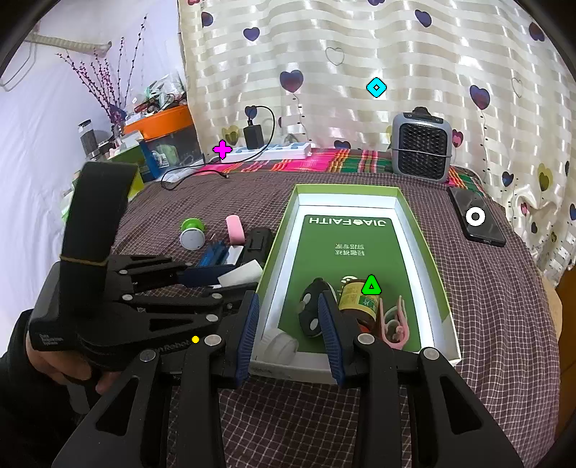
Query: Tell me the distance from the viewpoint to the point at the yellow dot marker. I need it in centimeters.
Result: 10.5 centimeters
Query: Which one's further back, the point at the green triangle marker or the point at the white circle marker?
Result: the point at the white circle marker
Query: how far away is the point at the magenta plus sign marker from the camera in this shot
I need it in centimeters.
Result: 70.1 centimeters
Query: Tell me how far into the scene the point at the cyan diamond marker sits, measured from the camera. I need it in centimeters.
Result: 41.1 centimeters
